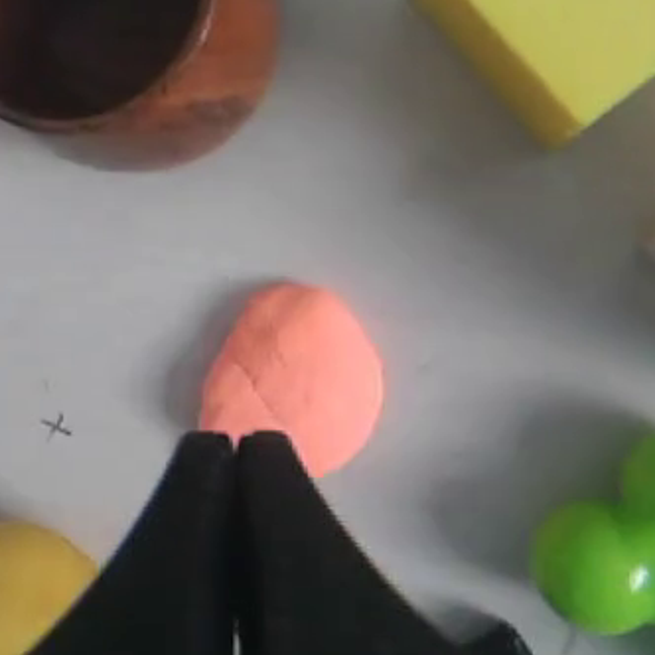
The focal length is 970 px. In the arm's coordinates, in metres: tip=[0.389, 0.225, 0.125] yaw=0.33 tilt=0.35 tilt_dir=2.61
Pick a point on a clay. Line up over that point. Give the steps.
Clay: at (292, 375)
Going straight down, the gripper lands at: (348, 308)
Offset right in the image ≈ -0.013 m
Offset up in the image ≈ -0.018 m
Image right, in the arm's axes = (cos(yaw), sin(yaw)) = (cos(0.33), sin(0.33)) = (0.946, 0.324)
Image up, in the arm's axes = (-sin(yaw), cos(yaw)) = (-0.324, 0.946)
Move = offset right · image right + offset up · image up = -0.013 · (0.946, 0.324) + (-0.018) · (-0.324, 0.946) = (-0.006, -0.021) m
New position = tip + move = (0.389, 0.225) + (-0.006, -0.021) = (0.383, 0.204) m
Length of the move = √((-0.006)² + (-0.021)²) = 0.022 m
Lined up already (within 0.02 m)? 0.022 ≥ 0.02, so no
